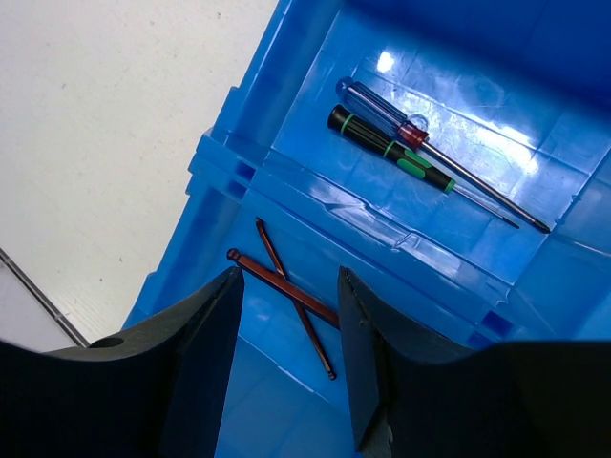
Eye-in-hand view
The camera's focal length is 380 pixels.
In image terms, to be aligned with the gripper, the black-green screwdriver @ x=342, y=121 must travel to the left.
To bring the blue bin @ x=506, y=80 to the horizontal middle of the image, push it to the left.
